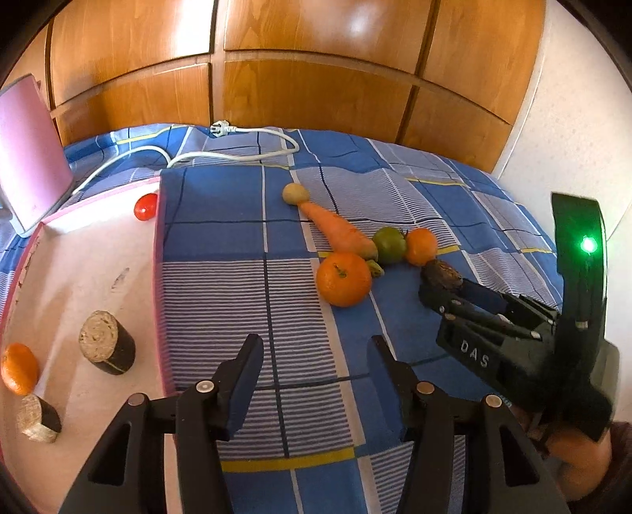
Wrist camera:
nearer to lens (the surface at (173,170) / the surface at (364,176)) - the surface at (173,170)
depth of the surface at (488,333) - 10.2 cm
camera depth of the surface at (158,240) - 15.7 cm
